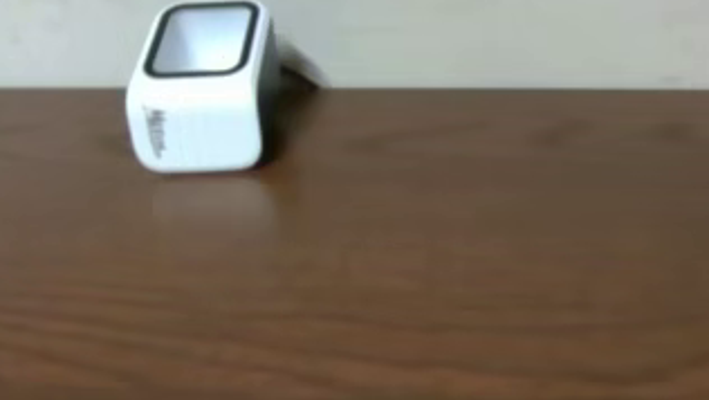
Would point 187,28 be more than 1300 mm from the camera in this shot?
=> no
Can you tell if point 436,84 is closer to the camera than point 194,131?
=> no
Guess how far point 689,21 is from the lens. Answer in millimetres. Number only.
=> 542
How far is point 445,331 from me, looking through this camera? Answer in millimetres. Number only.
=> 358
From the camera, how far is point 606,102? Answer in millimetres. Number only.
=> 567
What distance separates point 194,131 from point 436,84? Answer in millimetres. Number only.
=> 212
